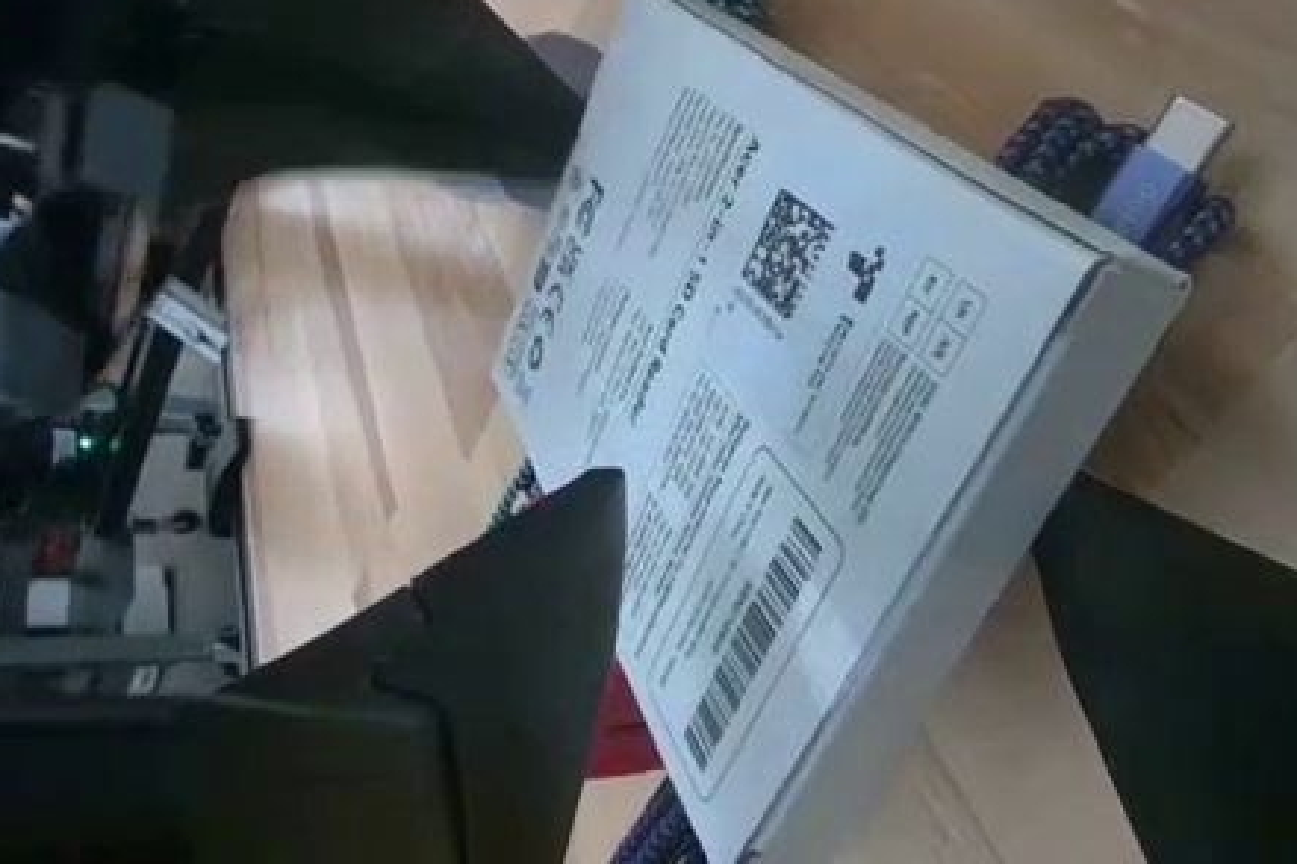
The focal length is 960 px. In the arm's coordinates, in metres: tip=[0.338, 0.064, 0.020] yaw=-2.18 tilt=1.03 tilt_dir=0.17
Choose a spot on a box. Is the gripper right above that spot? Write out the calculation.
Box: at (835, 334)
Spot straight below the gripper: (836, 505)
Offset right in the picture ≈ 0.007 m
Offset up in the picture ≈ 0.017 m
Picture right, in the arm's axes = (cos(yaw), sin(yaw)) = (cos(-2.18), sin(-2.18)) = (-0.572, -0.820)
Picture up, in the arm's axes = (-sin(yaw), cos(yaw)) = (0.820, -0.572)
Move = offset right × picture right + offset up × picture up = 0.007 × (-0.572, -0.820) + 0.017 × (0.820, -0.572) = (0.010, -0.015) m
Goal = tip + move = (0.338, 0.064) + (0.010, -0.015) = (0.348, 0.049) m
Distance to move = √(0.010² + (-0.015)²) = 0.018 m
Lined up (within 0.02 m)? 0.018 < 0.02, so yes
